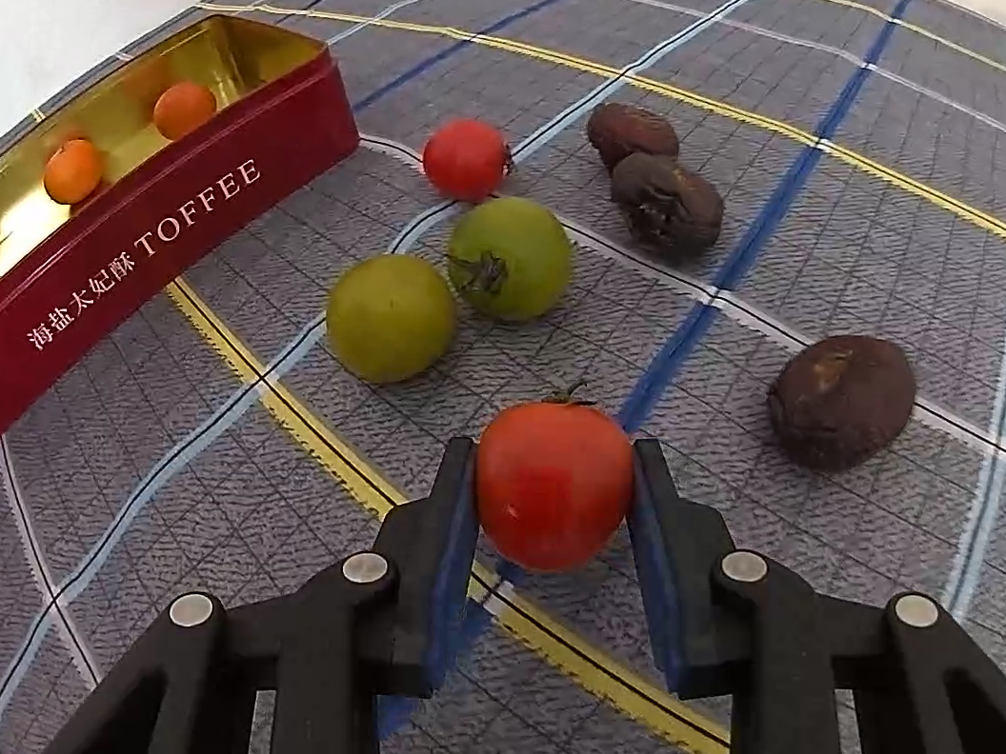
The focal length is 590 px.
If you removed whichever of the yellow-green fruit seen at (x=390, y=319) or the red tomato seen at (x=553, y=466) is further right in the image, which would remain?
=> the yellow-green fruit
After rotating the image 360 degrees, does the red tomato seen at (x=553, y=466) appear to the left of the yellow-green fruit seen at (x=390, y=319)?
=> no
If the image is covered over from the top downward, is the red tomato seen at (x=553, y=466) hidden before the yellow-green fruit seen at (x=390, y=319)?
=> no
